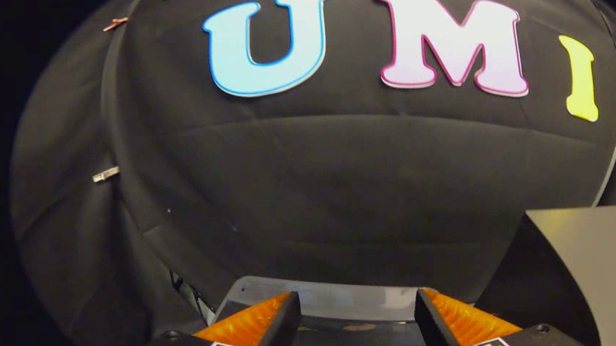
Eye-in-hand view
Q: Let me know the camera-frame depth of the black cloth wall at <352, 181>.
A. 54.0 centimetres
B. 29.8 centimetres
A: A.
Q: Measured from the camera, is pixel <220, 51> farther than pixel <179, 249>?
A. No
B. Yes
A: A.
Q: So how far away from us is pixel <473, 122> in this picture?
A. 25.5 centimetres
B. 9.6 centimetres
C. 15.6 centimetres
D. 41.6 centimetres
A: D.
